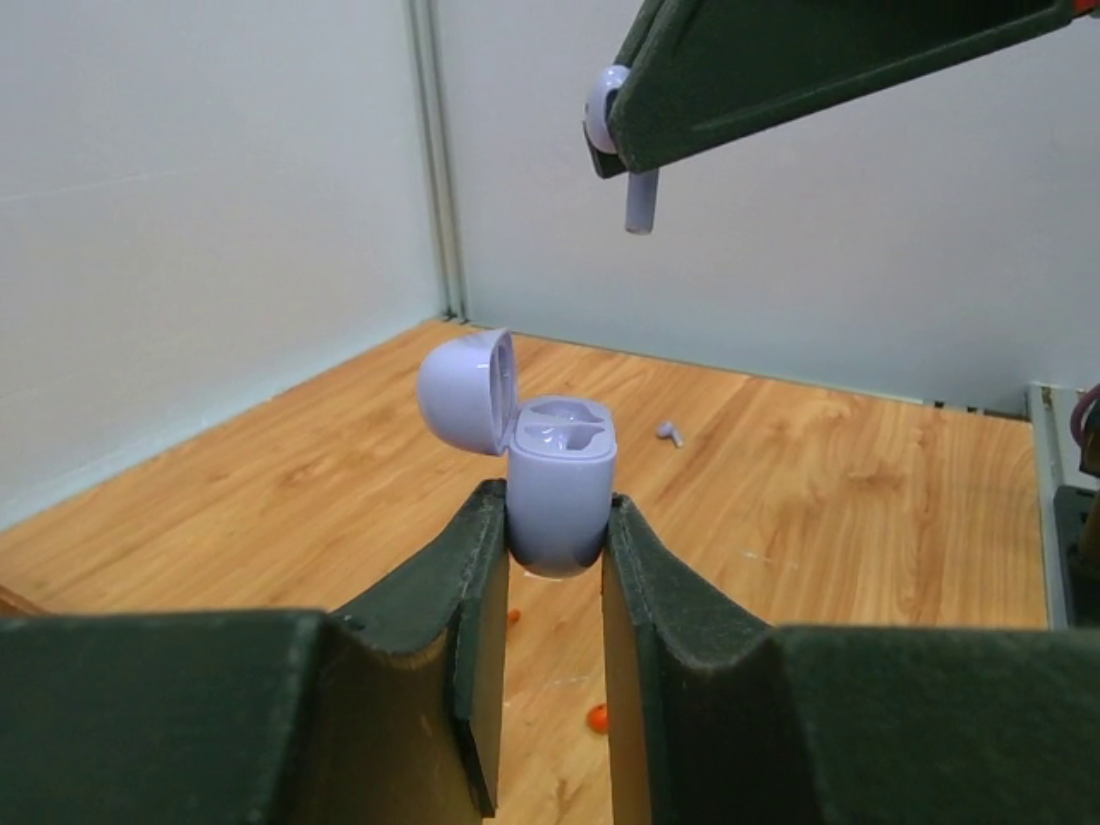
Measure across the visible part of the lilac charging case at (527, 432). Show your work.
Real span ~ 4.7 cm
Edge pixels: (465, 337), (602, 546)
Span in pixels = sqrt((602 - 465)**2 + (546 - 337)**2) = 250 px
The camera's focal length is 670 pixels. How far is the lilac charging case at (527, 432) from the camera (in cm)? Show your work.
Depth = focal length * real span / span in pixels = 670 * 4.7 / 250 = 12.6 cm
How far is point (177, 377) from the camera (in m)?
0.66
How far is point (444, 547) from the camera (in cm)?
10.5
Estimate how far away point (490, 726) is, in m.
0.11
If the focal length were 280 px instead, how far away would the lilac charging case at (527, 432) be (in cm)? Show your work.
Depth = focal length * real span / span in pixels = 280 * 4.7 / 250 = 5.3 cm
